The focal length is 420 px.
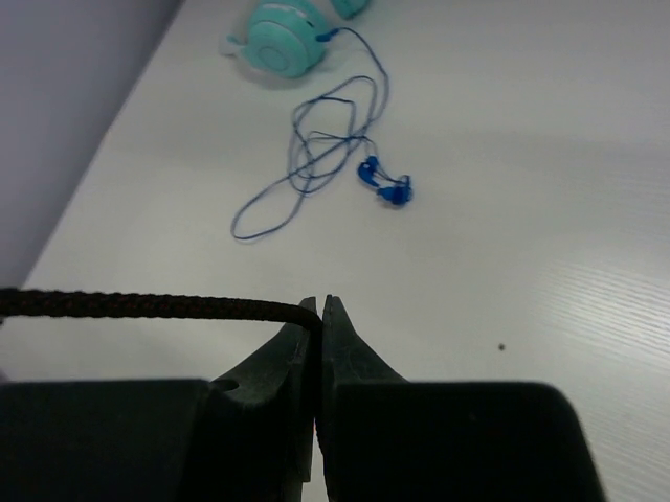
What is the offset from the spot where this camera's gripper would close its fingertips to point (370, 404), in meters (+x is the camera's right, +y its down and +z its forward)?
(0.008, -0.007, -0.116)

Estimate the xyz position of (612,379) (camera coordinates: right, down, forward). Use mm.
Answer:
(170, 77, 252)

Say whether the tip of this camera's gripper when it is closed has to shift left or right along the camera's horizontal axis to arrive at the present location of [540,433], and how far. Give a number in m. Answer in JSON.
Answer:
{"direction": "right", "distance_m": 0.021}

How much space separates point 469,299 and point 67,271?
502 mm

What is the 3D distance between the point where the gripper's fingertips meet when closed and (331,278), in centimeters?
21.2

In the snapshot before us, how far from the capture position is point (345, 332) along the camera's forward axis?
0.110 metres

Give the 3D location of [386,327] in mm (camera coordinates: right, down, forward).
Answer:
(39, 58, 325)

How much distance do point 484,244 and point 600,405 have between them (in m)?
0.129

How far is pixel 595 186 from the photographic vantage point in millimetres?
294

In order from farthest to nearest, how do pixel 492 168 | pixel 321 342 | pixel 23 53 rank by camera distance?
pixel 23 53, pixel 492 168, pixel 321 342

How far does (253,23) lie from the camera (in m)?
0.421

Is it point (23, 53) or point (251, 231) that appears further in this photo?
point (23, 53)

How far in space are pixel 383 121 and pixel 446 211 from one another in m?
0.118

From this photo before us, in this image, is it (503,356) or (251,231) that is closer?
(503,356)

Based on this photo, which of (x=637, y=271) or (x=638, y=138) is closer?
(x=637, y=271)

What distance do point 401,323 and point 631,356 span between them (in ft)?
0.489

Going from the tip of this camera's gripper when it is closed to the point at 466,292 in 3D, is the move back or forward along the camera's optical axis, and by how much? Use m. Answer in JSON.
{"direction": "forward", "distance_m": 0.159}

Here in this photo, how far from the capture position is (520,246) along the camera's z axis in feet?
0.993

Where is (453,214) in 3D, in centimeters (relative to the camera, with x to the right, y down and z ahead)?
(9.4, -3.2, 33.3)

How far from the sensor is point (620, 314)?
0.859ft

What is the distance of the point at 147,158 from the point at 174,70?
0.471 feet

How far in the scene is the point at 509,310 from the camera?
0.955 feet

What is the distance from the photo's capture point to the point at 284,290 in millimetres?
379

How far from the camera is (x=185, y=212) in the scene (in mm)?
472

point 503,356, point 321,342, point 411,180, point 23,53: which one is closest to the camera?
point 321,342

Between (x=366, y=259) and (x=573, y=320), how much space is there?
159 millimetres

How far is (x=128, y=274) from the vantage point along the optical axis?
0.479 meters
